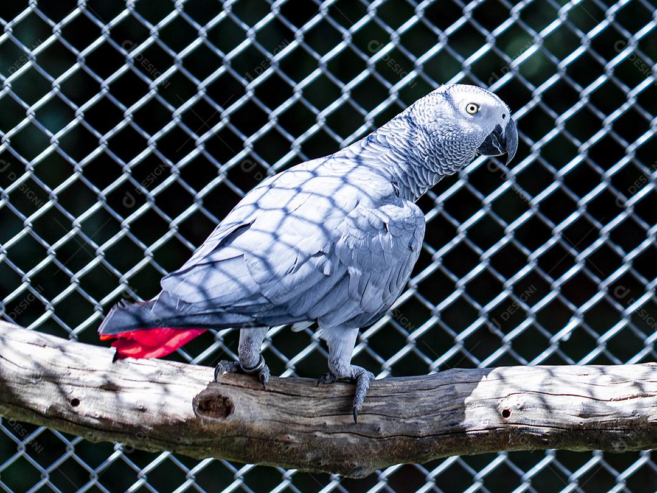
- Could you tell me how long the african grey parrot is in the real world?
(A) 30.0 cm (B) 55.9 cm (C) 104.1 cm (D) 16.1 cm
- (A) 30.0 cm
- Camera-to-african grey parrot range?
(A) 64.3 cm (B) 105.4 cm
- (A) 64.3 cm
